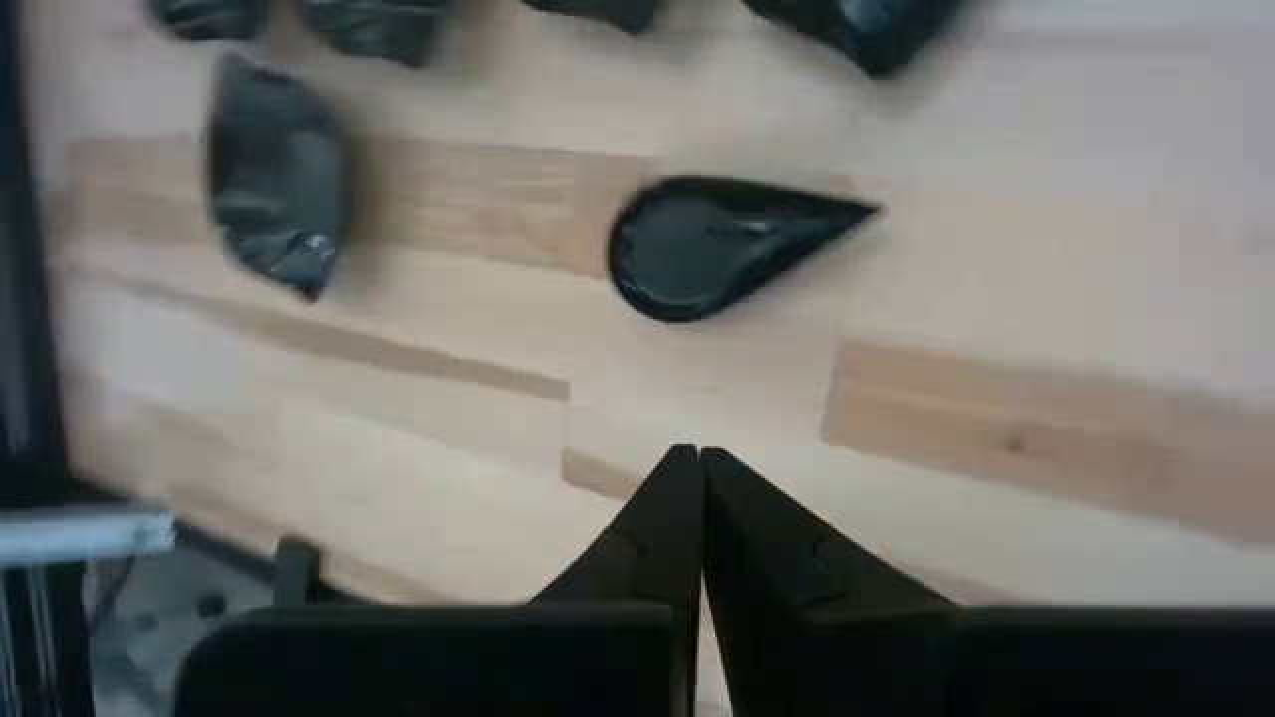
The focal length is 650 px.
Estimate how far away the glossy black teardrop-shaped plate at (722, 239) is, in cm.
23.2
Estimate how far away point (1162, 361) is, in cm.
19.0
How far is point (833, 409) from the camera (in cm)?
24.0
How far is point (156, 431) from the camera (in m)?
0.432
